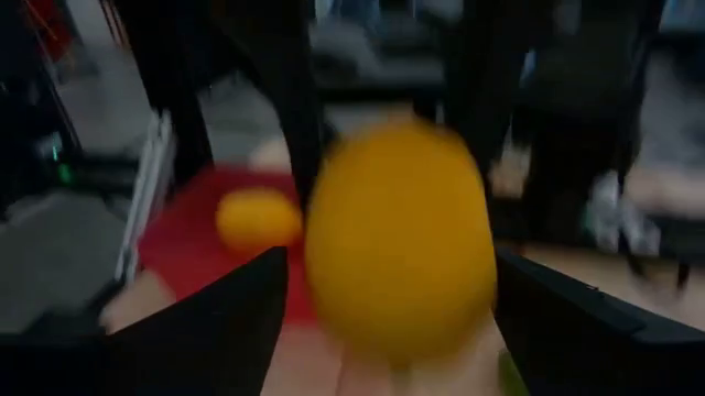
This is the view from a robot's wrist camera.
Input: Along the line the hand is pointing, how far ahead of the fingertips does the red basket at 177,264 lie?
(1) 286 millimeters
(2) 183 millimeters
(3) 118 millimeters
Output: 3
Input: how much left or right till im lined up with the red basket at 177,264
(1) 134 millimeters to the left
(2) 134 millimeters to the right
Output: 1
